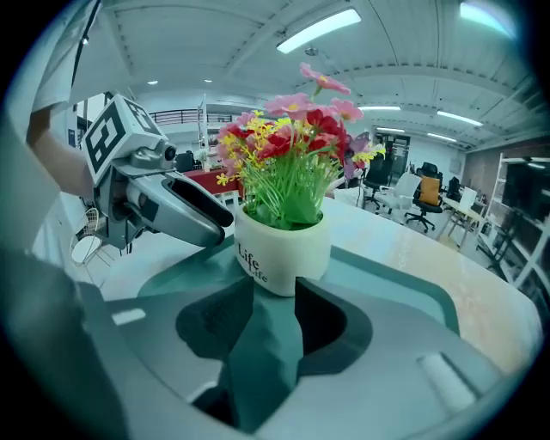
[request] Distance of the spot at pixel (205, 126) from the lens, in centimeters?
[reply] It's 172.4 centimeters away.
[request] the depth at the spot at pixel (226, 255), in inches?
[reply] The depth is 7.5 inches.
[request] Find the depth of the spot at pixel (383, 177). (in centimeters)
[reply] Looks like 228.3 centimeters.
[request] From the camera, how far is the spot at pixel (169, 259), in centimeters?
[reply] It's about 17.5 centimeters away.
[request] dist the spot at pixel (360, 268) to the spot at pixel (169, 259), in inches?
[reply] It comes to 11.7 inches.
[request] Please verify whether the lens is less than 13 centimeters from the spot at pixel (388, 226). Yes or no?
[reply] No
